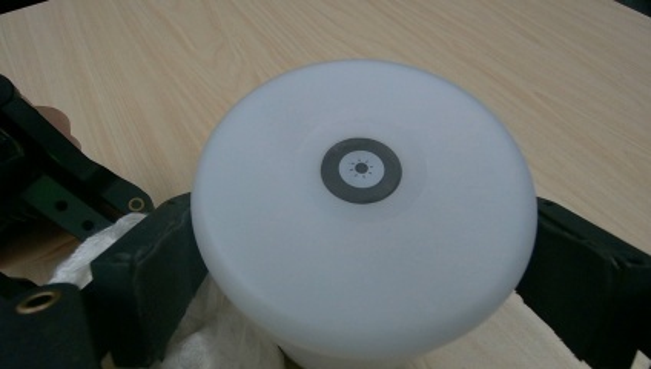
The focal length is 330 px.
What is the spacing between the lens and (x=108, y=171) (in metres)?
0.111

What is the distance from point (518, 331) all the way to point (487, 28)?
267 millimetres

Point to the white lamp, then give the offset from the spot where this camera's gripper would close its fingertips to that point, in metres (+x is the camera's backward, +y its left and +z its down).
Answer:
[361,223], offset (0.040, 0.001, 0.002)

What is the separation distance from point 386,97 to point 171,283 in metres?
0.070

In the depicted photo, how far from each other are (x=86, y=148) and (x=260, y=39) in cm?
17.0

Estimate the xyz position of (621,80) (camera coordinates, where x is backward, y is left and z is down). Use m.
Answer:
(-0.269, -0.240, -0.084)

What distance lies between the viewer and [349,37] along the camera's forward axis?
0.305 m

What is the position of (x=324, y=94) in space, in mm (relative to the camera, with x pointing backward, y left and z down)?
(-93, 0, -25)

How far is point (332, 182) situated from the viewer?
7.8cm

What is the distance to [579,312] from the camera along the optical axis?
6.7 cm

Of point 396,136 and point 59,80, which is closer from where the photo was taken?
point 396,136

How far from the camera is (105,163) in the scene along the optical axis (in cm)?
23.2

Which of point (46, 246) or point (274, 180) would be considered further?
point (46, 246)

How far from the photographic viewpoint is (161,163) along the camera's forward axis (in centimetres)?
23.2

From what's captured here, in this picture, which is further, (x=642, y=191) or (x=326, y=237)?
(x=642, y=191)

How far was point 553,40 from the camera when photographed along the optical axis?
0.298m

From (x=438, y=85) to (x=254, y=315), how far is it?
76mm

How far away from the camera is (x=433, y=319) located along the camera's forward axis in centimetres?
6.3
